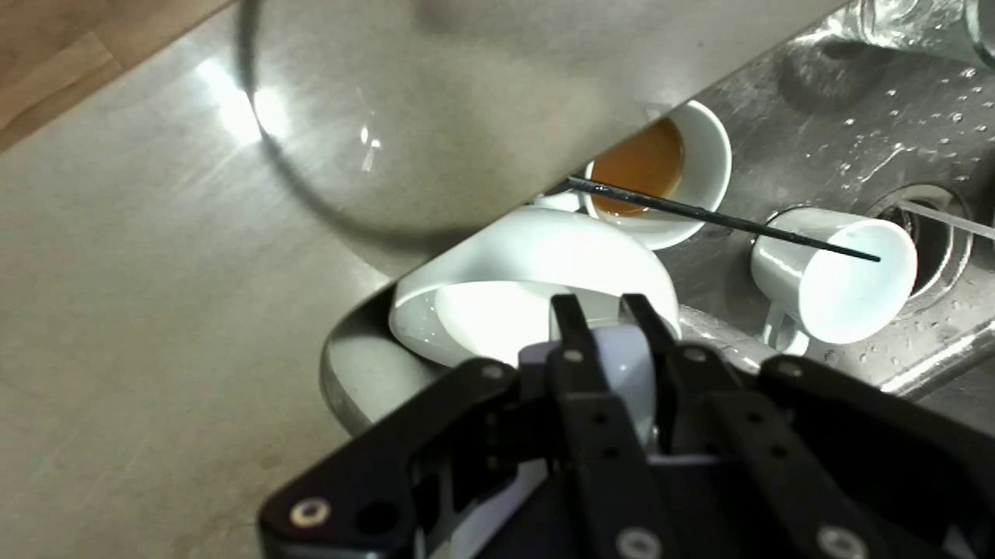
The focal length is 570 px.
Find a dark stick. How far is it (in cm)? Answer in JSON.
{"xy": [592, 187], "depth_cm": 30.7}
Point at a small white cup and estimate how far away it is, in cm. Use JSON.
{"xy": [837, 293], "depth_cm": 38.2}
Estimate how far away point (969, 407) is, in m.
0.472
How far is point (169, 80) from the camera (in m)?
0.160
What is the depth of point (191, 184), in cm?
17.1
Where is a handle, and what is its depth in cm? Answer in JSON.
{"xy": [782, 335], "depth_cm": 41.0}
